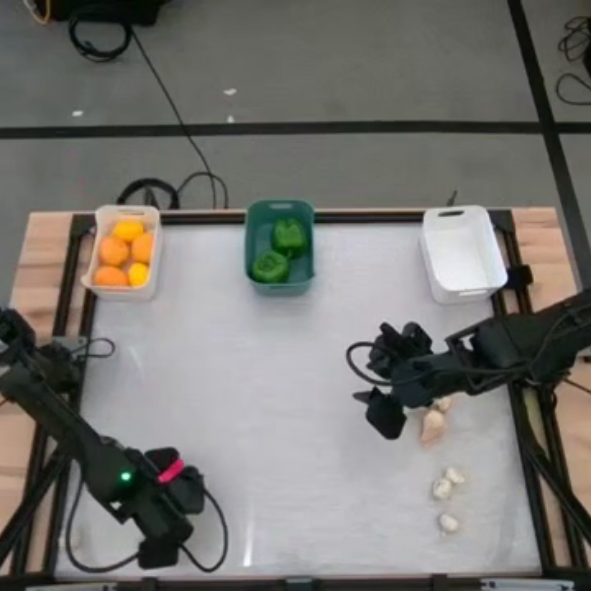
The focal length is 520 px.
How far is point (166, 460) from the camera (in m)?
0.885
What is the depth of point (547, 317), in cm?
65.7
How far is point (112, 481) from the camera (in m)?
0.696
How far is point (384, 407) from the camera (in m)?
0.738
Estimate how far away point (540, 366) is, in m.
0.904
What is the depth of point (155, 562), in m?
0.794
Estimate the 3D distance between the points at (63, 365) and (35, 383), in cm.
26.5
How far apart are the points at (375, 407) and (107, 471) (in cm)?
37.3
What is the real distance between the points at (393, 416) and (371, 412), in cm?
3.2
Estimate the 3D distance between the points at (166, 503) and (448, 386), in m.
0.424
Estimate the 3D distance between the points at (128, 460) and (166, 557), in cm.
20.1
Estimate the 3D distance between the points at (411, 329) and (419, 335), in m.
0.016
